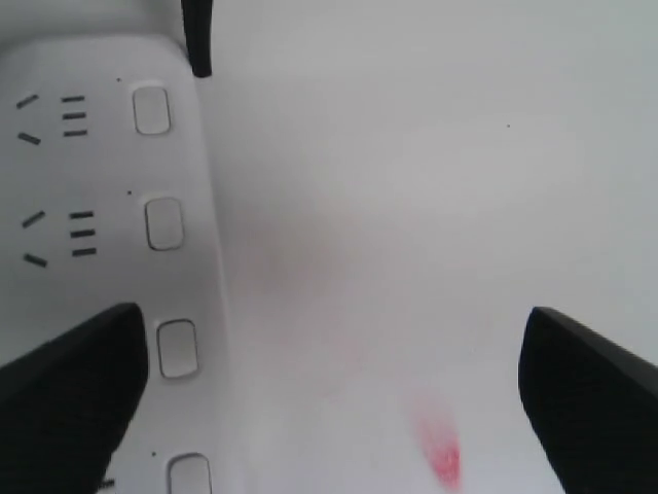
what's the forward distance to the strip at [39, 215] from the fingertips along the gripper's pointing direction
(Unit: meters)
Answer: 0.057
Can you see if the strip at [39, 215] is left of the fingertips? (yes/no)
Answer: yes
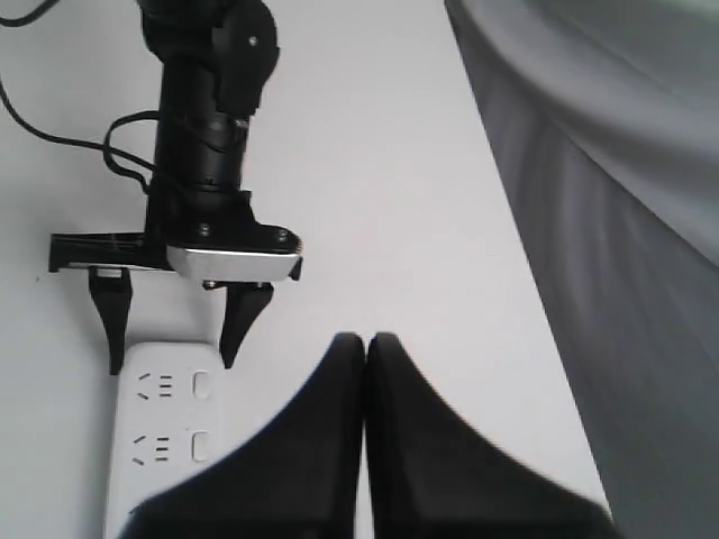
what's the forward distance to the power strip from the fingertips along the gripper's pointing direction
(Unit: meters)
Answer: 0.218
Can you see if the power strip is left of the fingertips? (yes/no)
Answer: yes
